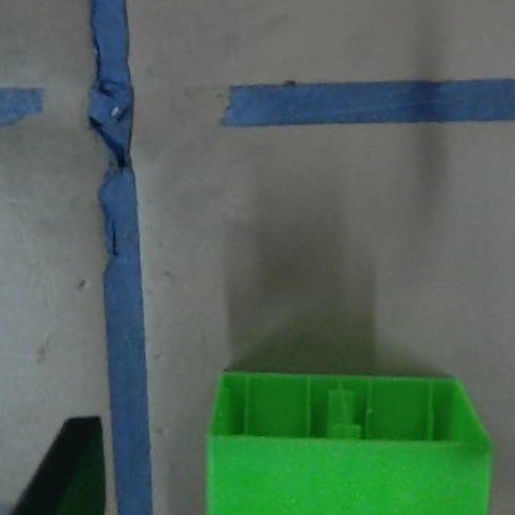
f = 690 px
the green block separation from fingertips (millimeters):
10
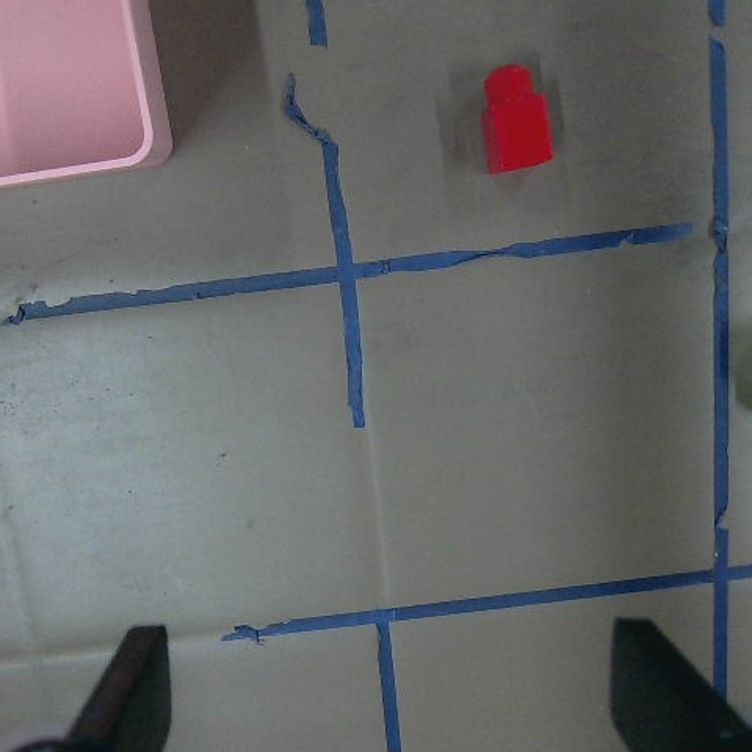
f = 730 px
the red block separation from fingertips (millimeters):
338
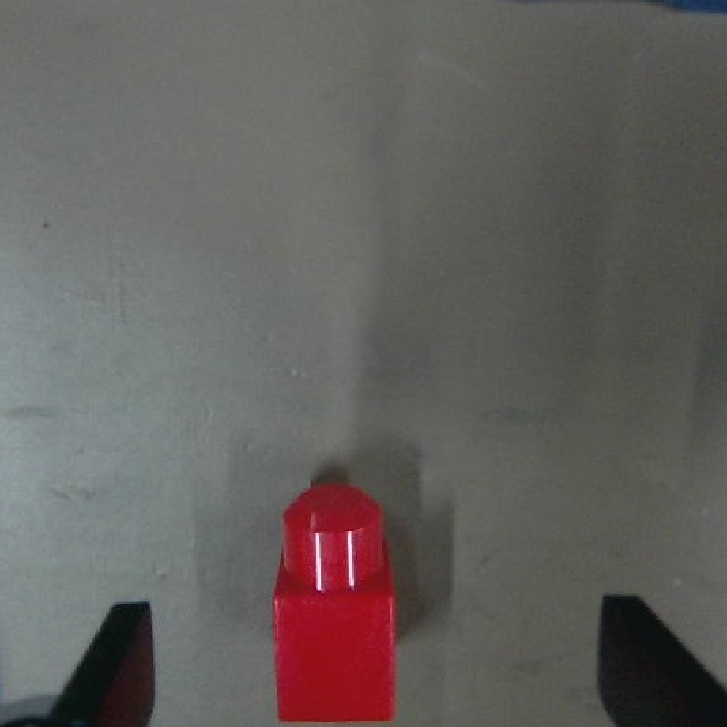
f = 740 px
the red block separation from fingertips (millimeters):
28
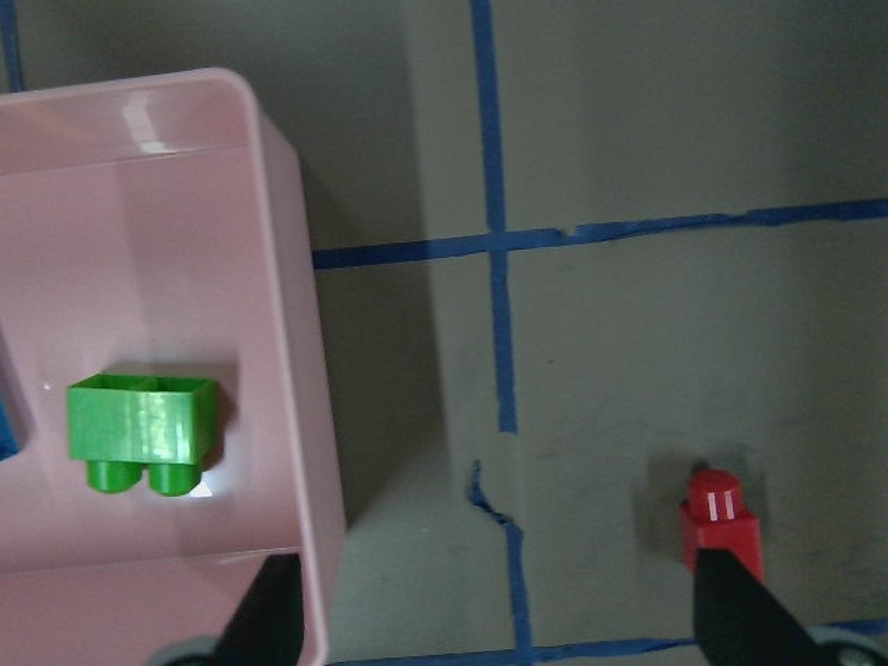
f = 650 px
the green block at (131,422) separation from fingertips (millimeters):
239
